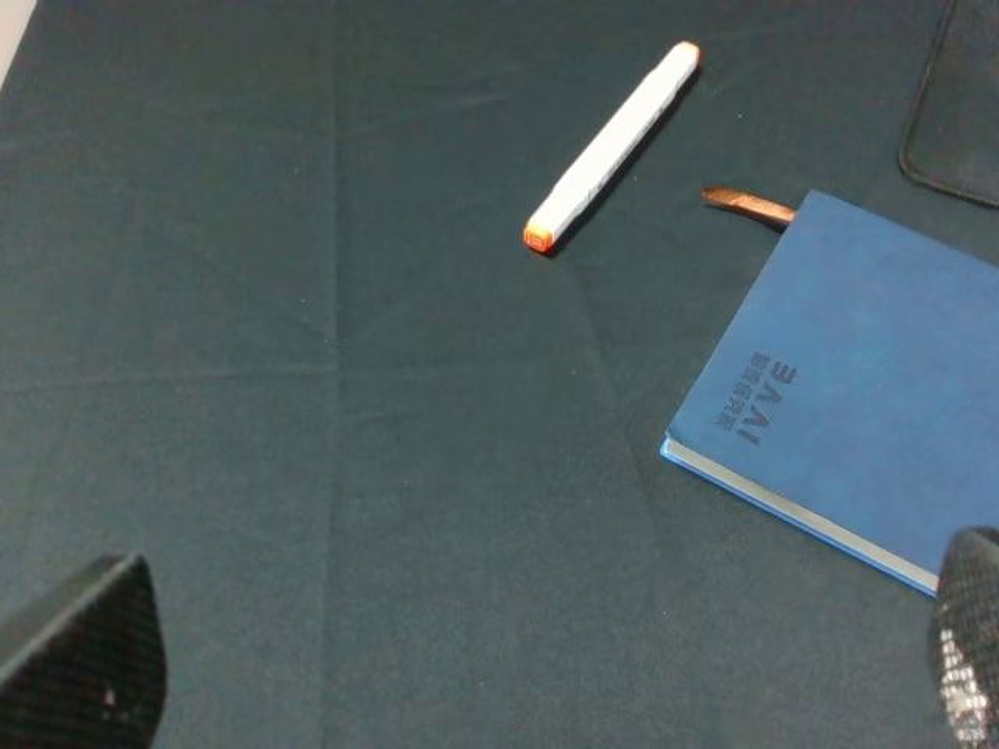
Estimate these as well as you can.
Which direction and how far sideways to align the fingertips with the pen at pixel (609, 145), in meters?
For the pen at pixel (609, 145): 0.049 meters to the right.

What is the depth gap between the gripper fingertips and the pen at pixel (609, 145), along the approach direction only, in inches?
Around 14.6 inches to go.

